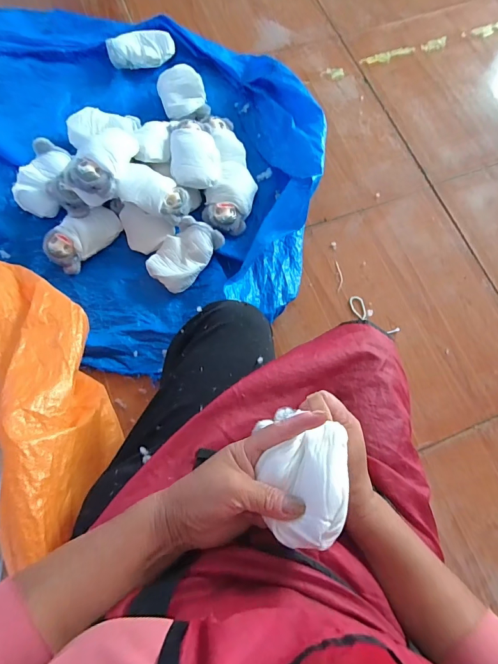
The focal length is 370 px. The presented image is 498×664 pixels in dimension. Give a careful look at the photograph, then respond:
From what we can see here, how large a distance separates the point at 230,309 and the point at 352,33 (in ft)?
3.717

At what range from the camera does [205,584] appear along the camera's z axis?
30.0 centimetres

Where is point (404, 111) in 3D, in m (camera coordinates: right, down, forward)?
(0.451, -0.640, 1.063)

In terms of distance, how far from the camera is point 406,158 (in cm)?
101.9

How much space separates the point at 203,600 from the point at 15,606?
138 millimetres

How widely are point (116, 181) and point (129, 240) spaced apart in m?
0.139

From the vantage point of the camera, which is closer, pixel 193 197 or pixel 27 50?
pixel 193 197

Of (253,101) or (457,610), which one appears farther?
(253,101)

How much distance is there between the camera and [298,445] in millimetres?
320

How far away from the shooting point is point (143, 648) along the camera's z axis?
213 mm

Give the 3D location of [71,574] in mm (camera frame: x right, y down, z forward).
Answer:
(-139, 191, 288)

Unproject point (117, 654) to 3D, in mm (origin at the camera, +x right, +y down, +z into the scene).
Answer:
(-75, 185, 210)

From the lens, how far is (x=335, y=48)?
3.669 feet

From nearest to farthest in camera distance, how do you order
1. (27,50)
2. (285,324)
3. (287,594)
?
(287,594) → (285,324) → (27,50)

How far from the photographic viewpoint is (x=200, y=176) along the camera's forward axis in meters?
0.874

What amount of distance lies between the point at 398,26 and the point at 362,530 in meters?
1.434

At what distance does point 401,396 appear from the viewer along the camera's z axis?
0.535 meters

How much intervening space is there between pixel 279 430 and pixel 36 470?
313 mm

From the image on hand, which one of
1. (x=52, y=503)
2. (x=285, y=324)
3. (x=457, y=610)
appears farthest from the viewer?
(x=285, y=324)

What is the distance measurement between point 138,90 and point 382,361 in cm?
102.2

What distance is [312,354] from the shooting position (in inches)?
20.45

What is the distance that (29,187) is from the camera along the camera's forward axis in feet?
2.877

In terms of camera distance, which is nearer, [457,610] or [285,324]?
[457,610]
